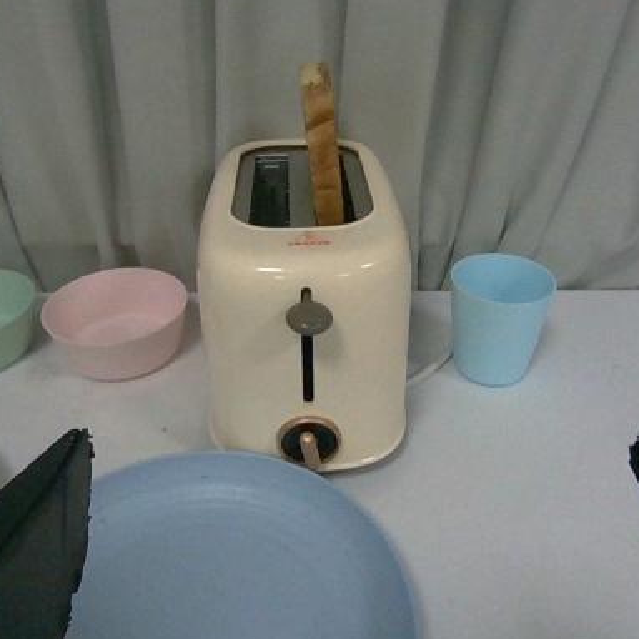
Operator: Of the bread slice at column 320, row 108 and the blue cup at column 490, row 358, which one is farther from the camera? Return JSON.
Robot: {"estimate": "blue cup"}
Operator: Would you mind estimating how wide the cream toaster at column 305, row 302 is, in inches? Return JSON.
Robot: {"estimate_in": 4.7}
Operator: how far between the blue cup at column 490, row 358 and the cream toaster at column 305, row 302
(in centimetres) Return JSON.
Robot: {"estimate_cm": 20.9}
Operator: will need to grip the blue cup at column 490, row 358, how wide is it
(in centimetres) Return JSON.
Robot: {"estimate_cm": 6.4}
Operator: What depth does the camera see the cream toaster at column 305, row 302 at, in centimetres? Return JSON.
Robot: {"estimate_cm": 34.9}
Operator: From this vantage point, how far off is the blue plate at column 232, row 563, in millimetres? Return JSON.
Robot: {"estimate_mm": 374}
